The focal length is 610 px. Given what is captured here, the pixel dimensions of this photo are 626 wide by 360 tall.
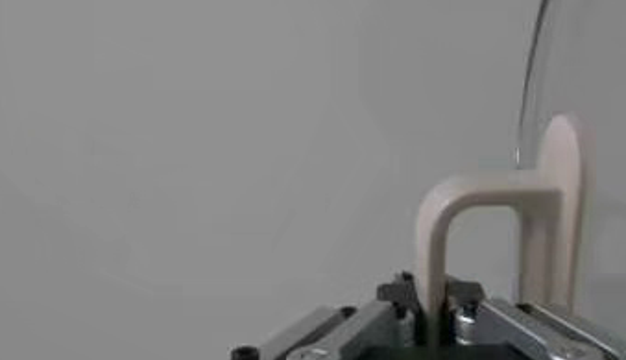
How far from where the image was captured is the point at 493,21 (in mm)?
504

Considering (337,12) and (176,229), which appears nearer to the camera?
(337,12)

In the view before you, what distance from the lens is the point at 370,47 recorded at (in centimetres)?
53.6

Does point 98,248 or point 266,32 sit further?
point 98,248

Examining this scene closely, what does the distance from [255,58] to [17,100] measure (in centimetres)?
25.1

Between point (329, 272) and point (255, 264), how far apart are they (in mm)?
74

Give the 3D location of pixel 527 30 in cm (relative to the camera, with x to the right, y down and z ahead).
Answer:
(18.5, -12.9, 50.0)

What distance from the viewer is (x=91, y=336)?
2.237 feet

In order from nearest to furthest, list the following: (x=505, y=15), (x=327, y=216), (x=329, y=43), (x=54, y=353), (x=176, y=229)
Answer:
(x=505, y=15) → (x=329, y=43) → (x=327, y=216) → (x=176, y=229) → (x=54, y=353)

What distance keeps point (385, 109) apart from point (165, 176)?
0.746 feet

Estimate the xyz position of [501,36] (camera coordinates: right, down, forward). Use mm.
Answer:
(164, -125, 506)

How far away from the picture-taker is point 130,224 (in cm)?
64.0

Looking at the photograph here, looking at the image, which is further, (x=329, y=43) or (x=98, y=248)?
(x=98, y=248)

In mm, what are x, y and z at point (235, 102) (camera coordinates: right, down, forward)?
(-71, -73, 579)

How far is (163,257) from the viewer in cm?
63.8

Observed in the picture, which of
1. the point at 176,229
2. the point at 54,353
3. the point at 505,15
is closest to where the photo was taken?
the point at 505,15

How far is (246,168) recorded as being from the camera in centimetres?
59.3

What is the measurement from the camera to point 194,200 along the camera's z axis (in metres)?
0.61

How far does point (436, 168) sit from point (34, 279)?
43.9 centimetres

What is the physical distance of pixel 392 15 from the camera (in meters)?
0.52

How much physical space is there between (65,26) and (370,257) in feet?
1.19

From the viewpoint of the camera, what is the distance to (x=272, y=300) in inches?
24.48

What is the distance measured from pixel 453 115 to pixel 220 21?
0.23m
